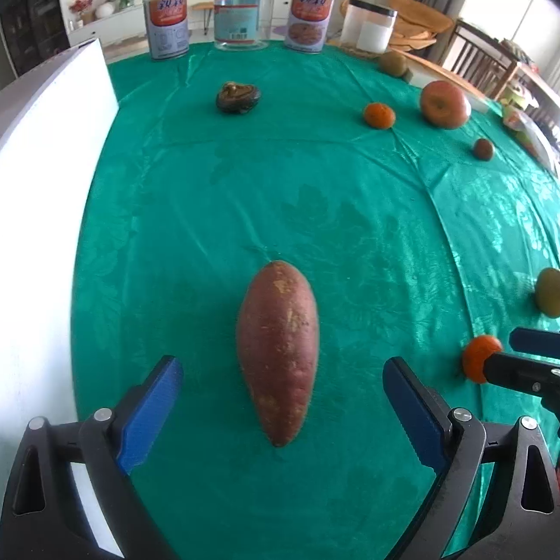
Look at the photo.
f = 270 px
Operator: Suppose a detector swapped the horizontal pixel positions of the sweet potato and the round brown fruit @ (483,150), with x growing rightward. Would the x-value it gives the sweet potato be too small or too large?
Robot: too large
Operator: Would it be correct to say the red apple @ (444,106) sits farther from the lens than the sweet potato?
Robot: yes
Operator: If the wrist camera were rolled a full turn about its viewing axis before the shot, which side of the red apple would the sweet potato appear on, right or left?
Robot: left
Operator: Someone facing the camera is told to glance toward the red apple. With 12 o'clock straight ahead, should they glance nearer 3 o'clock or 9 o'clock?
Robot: 9 o'clock
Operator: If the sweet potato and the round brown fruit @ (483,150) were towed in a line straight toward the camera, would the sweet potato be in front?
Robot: yes
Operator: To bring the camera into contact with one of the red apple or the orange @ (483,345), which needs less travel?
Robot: the orange
